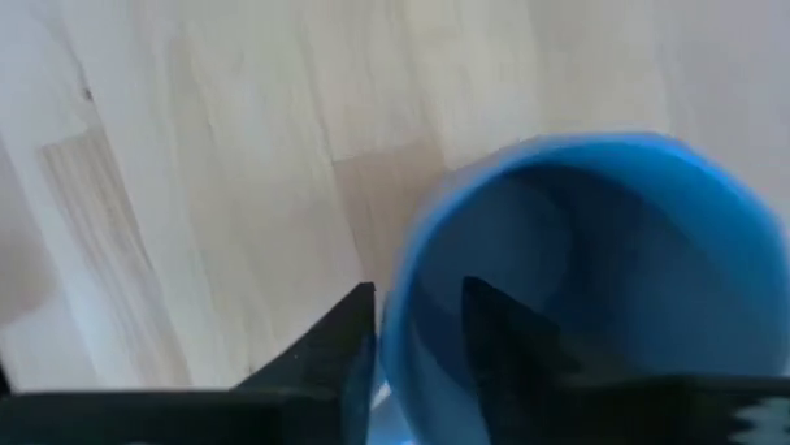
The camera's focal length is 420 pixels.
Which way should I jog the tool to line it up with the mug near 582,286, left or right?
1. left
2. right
2
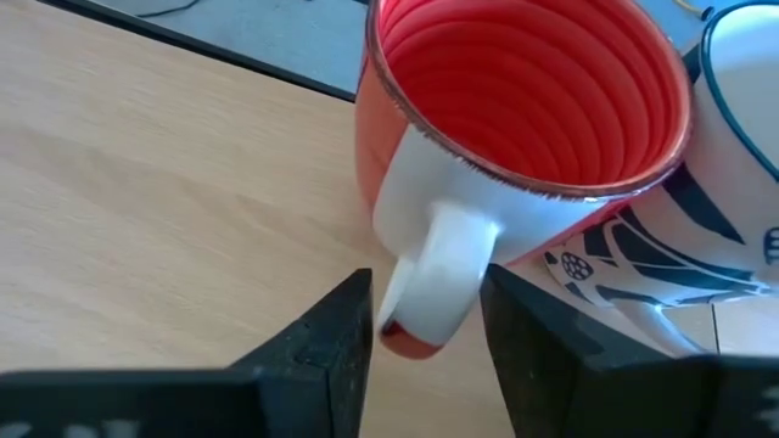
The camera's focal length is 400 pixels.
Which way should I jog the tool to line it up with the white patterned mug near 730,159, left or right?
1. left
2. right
2
